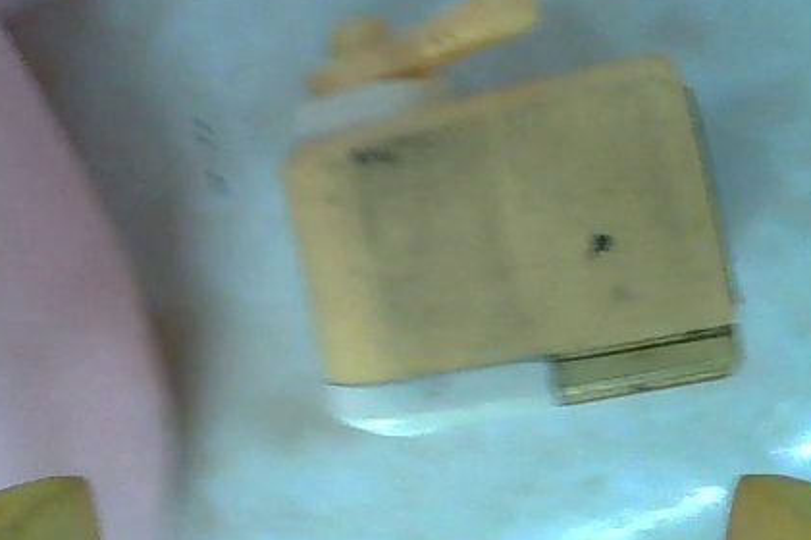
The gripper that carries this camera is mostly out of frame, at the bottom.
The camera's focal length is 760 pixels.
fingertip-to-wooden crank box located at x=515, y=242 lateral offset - Right by 0.019 metres.
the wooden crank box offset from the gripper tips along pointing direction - 0.054 metres.
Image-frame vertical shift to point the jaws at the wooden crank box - Up.
